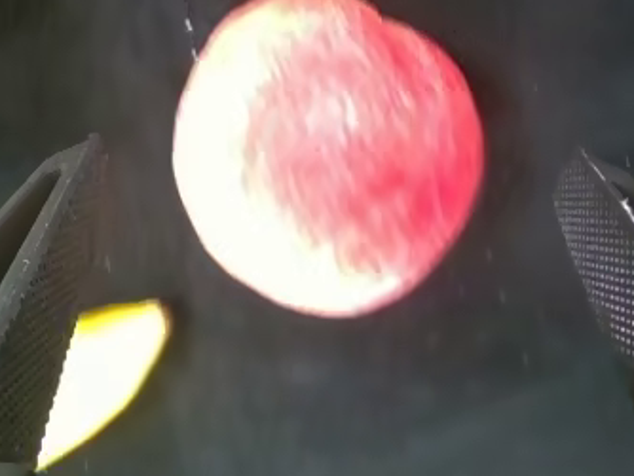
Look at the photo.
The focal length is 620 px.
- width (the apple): 6 cm
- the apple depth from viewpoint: 11 cm
